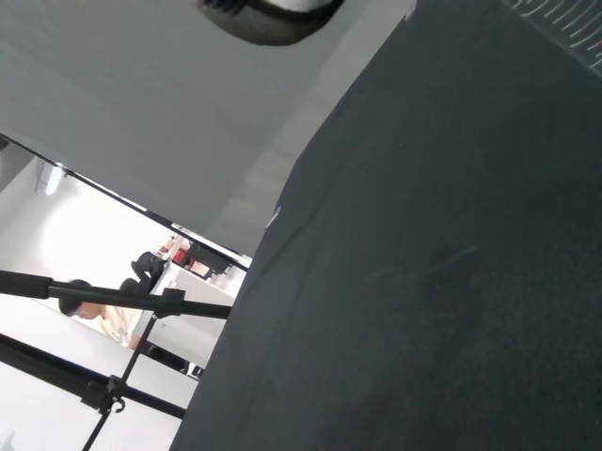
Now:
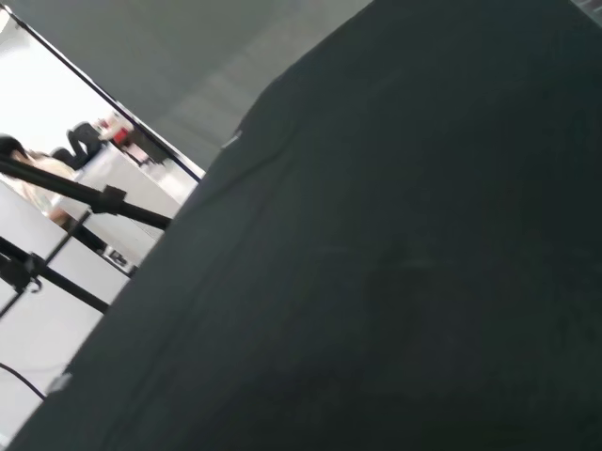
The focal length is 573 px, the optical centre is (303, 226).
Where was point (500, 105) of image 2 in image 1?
[505, 88]
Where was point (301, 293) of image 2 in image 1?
[357, 324]
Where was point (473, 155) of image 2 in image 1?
[490, 140]
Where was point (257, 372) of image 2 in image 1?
[330, 413]
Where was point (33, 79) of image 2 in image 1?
[93, 225]
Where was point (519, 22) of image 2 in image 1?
[505, 14]
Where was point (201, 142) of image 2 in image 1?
[253, 238]
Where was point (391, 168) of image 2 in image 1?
[418, 182]
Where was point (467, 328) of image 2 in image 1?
[521, 295]
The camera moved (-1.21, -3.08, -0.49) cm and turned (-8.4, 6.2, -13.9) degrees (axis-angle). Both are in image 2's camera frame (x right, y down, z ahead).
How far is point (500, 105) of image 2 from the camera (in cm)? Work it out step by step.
Same point in image 1: (505, 88)
Lens distortion: small
With the camera's turn undone = (505, 88) rotated by (8.4, -6.2, 13.9) degrees = (482, 49)
Shift in y = 49 - 105 = -56 px
Pixels from centre = 49 - 226 = -177 px
Depth = (focal length · move down - pixels from centre · move ahead) / shift = (573 · (-3.08) - (-177) · (-0.49)) / (-56) = (-1764.84 - 86.73) / (-56) = -1851.57 / (-56) = 33.1 cm
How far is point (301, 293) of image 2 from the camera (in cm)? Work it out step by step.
Same point in image 1: (357, 324)
Lens distortion: small
With the camera's turn undone = (357, 324) rotated by (8.4, -6.2, 13.9) degrees = (280, 242)
Shift in y = 242 - 293 = -51 px
Pixels from centre = 242 - 226 = 16 px
Depth = (focal length · move down - pixels from centre · move ahead) / shift = (573 · (-3.08) - 16 · (-0.49)) / (-51) = (-1764.84 - (-7.84)) / (-51) = -1757 / (-51) = 34.5 cm
